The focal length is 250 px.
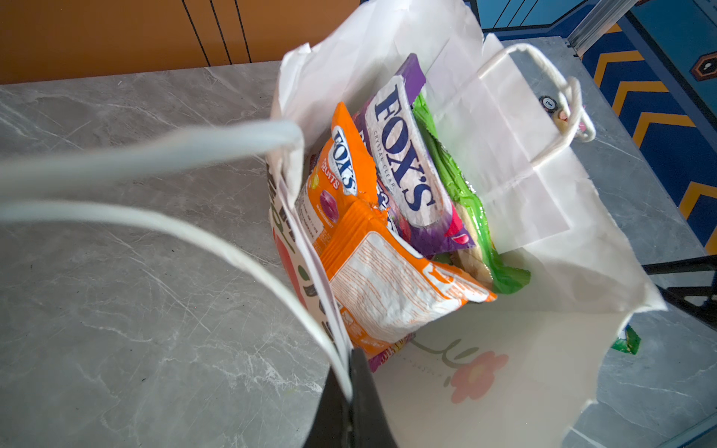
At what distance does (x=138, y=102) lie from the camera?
0.40 m

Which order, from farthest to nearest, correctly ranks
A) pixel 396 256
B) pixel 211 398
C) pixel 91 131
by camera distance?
pixel 91 131
pixel 211 398
pixel 396 256

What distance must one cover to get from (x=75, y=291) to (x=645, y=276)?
0.51 m

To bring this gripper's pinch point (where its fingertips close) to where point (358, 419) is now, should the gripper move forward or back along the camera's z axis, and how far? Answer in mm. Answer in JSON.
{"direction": "back", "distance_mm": 31}

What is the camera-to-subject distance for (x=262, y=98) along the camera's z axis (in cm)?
43.5

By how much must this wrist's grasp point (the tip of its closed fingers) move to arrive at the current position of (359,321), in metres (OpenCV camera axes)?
(0.006, 0.006, 0.055)

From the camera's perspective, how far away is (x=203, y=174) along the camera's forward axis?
14.90 inches

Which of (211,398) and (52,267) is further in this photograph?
(52,267)

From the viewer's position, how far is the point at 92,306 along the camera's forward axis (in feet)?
1.01

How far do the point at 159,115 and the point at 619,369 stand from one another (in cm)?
78.9

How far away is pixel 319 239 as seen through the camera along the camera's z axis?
14.9 centimetres

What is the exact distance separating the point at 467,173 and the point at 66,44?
58.5cm

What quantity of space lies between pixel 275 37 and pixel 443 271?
19.68 inches

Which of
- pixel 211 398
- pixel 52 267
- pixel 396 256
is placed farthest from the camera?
pixel 52 267

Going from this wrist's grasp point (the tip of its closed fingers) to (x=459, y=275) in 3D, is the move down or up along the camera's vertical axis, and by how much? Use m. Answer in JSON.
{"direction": "up", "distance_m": 0.026}

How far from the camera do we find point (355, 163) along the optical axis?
0.14m

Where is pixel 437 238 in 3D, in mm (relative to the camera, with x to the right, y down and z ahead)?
(51, 10, 147)

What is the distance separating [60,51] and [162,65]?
0.13 meters

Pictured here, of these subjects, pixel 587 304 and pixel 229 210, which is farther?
pixel 229 210

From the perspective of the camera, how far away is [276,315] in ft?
1.08

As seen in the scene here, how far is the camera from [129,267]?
326 millimetres

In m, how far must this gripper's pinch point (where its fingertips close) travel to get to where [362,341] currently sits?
0.07

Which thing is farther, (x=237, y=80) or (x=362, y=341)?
(x=237, y=80)

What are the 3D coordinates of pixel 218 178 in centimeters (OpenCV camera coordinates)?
(-20.0, -5.8, 37.9)

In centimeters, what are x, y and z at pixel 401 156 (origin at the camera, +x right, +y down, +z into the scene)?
(3.1, -3.6, 15.4)

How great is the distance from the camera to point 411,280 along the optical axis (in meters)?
0.12

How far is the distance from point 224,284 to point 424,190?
0.30m
